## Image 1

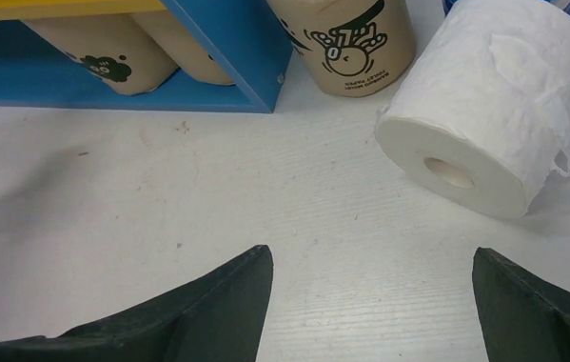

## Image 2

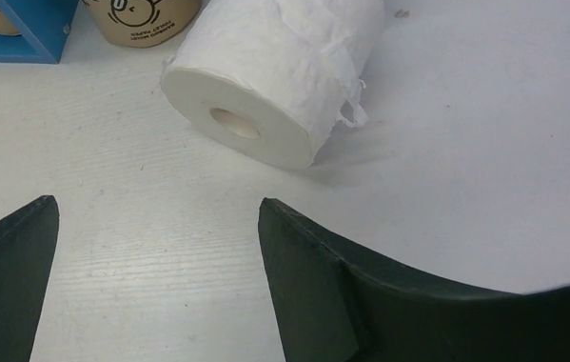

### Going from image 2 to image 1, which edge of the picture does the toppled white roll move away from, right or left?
left

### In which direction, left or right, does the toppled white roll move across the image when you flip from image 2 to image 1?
right

